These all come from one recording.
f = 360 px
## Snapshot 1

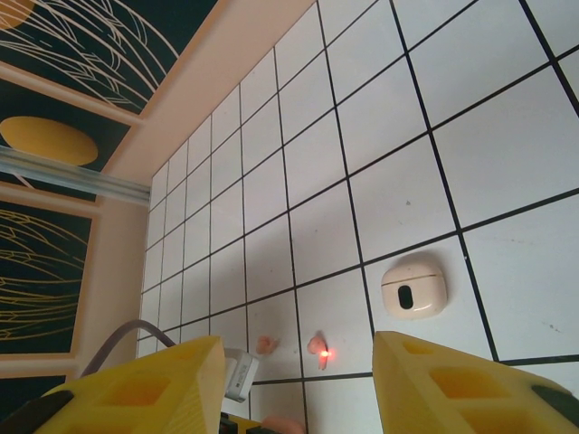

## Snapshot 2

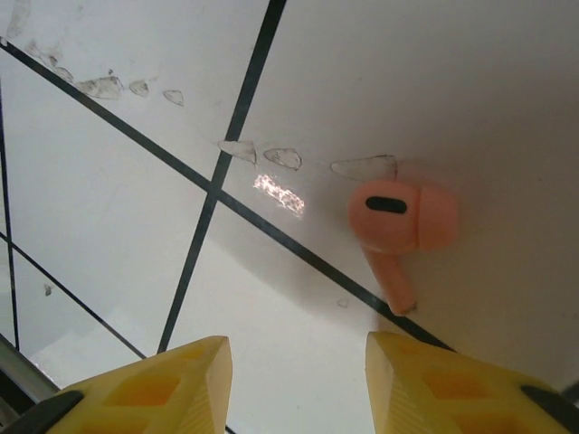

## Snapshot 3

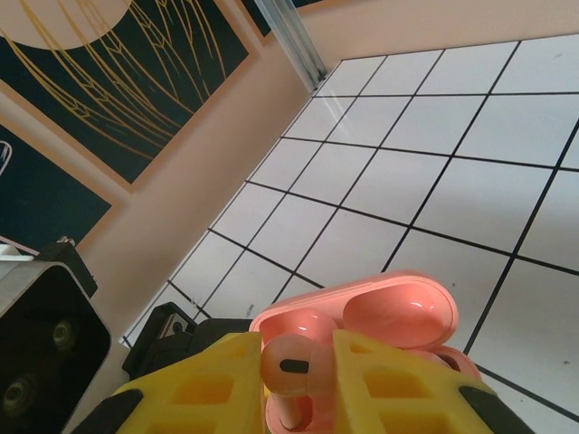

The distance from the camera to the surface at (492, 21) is 0.455m.
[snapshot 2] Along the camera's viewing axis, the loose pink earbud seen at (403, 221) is 0.074m out.
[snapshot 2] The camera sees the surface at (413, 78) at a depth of 0.069m.
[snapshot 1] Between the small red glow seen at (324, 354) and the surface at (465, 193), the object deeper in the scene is the small red glow seen at (324, 354).
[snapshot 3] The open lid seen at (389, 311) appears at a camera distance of 0.099m.
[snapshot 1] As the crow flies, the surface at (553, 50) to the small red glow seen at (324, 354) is 0.323m.
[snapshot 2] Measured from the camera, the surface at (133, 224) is 0.127m away.
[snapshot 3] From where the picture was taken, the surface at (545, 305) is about 0.270m away.
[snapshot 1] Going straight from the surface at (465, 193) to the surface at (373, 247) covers 0.098m.
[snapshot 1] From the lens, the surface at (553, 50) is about 0.262m away.
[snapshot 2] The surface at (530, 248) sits 0.071m from the camera.
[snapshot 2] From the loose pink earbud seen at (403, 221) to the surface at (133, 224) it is 0.095m.
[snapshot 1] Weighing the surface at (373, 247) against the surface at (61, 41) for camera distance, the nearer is the surface at (373, 247).
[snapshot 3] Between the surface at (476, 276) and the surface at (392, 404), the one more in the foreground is the surface at (392, 404).
